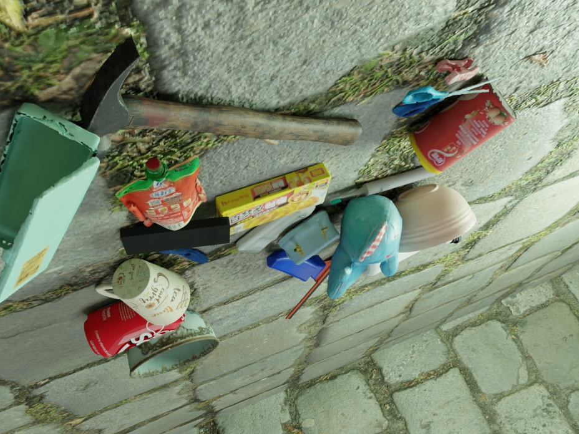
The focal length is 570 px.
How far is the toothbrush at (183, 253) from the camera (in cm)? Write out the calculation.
Edge pixels: (161, 250), (206, 262)
Actual span parallel to the image plane: about 6.6 cm
Span in pixels = sqrt((206 - 161)^2 + (262 - 250)^2) = 47 px
Depth = focal length * actual span / span in pixels = 570 * 6.6 / 47 = 80.0 cm
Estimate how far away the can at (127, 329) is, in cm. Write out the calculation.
Edge pixels: (94, 353), (183, 315)
Actual span parallel to the image plane: about 15.0 cm
Span in pixels = sqrt((183 - 94)^2 + (353 - 315)^2) = 97 px
Depth = focal length * actual span / span in pixels = 570 * 15.0 / 97 = 88.1 cm
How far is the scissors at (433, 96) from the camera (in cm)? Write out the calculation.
Edge pixels: (392, 112), (500, 78)
Actual span parallel to the image plane: about 13.3 cm
Span in pixels = sqrt((500 - 392)^2 + (112 - 78)^2) = 113 px
Depth = focal length * actual span / span in pixels = 570 * 13.3 / 113 = 67.1 cm
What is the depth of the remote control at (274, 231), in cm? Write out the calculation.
Edge pixels: (247, 252), (312, 205)
Actual span parallel to the image plane: about 12.0 cm
Span in pixels = sqrt((312 - 247)^2 + (252 - 205)^2) = 80 px
Depth = focal length * actual span / span in pixels = 570 * 12.0 / 80 = 85.5 cm
